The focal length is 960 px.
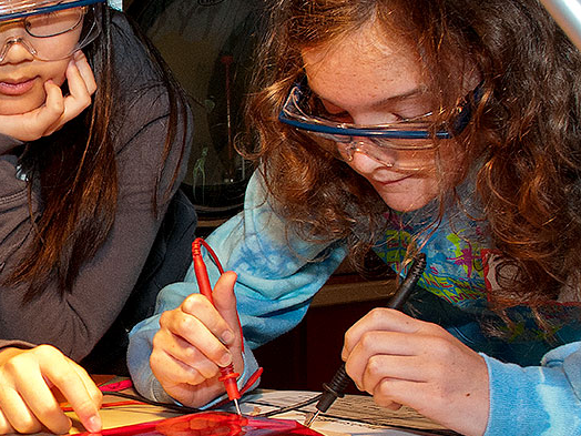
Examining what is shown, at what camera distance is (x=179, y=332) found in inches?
35.8

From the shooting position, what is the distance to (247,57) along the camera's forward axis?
6.60 ft

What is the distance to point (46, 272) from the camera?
3.77 feet

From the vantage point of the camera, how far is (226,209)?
2.01 m

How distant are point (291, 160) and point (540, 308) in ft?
1.00

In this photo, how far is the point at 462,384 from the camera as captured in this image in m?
0.80

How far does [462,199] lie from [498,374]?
0.22 meters

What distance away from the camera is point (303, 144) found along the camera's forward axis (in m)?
1.06

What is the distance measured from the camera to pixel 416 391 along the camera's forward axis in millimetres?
789

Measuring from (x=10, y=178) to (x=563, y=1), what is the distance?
0.84 m

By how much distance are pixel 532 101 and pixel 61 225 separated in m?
0.57

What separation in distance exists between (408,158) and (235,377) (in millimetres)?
275

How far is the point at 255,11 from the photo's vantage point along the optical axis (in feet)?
6.50

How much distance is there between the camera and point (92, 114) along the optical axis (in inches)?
48.0

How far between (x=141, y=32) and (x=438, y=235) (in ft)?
1.72

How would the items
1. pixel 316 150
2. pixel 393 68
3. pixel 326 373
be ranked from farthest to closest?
1. pixel 326 373
2. pixel 316 150
3. pixel 393 68

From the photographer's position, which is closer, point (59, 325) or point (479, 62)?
point (479, 62)

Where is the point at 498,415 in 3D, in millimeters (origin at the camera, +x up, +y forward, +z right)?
(-157, 794, 165)

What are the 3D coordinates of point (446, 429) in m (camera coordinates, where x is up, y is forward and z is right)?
(-0.19, 0.87, 0.14)

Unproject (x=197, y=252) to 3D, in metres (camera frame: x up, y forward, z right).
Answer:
(-0.03, 0.94, -0.09)

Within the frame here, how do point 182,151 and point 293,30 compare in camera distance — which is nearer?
point 293,30

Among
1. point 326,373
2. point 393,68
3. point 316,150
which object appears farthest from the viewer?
point 326,373
